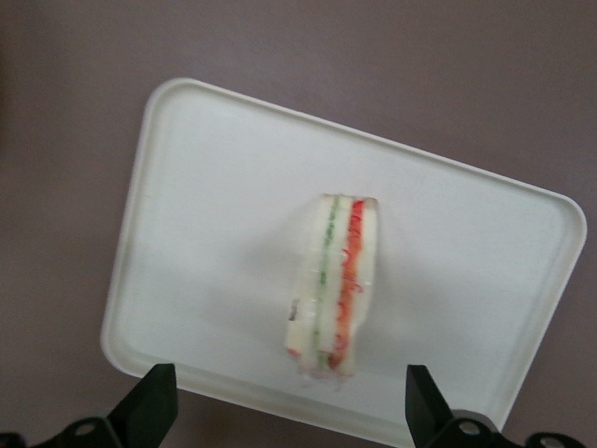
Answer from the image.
how far away is the tray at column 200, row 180 from the camera in this shot
Roughly is fine. Tell me briefly. Approximately 33 centimeters.
How much should the hand move up or down, in its own frame, to line up with the tray? Roughly is fine. Tell me briefly. A correction of 8 centimeters up.
Please report the left/right offset of the tray from the gripper. Roughly is fine. Answer in a sentence. It comes to 9 centimeters left.
